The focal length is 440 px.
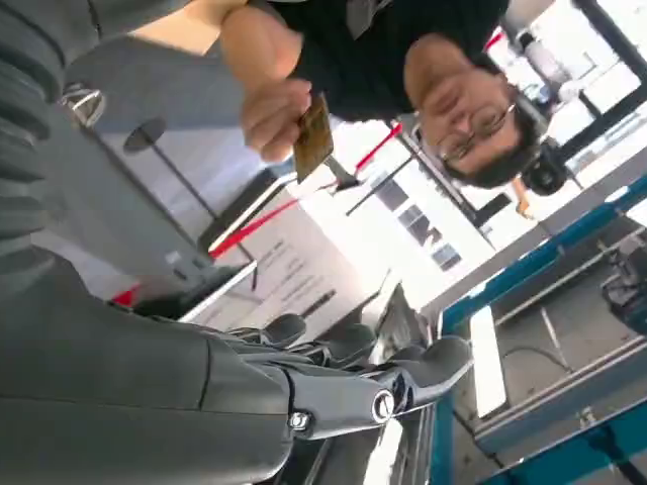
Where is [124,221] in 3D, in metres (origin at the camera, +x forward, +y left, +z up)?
(1.352, 0.605, 0.063)

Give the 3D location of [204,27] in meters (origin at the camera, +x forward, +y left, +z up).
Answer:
(0.684, 0.184, 0.334)

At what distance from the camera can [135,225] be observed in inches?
53.51

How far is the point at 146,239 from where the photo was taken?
1356 millimetres

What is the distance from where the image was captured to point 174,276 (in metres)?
1.364

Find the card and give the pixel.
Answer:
(312, 136)

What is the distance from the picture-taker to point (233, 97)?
2981 mm

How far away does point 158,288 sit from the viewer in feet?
4.623

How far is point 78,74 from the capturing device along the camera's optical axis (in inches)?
68.20

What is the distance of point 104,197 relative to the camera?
1.349m

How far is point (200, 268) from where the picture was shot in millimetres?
1396
